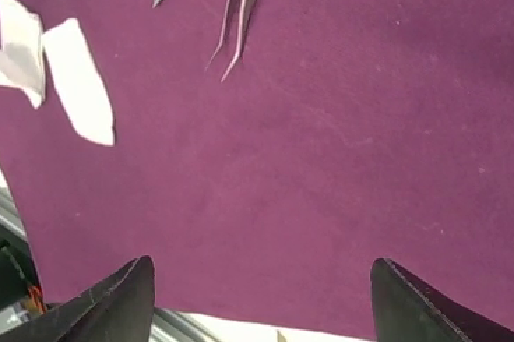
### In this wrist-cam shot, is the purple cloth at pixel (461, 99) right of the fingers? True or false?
true

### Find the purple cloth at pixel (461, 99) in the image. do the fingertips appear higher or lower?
lower

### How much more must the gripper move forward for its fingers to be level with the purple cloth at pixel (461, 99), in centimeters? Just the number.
8.6

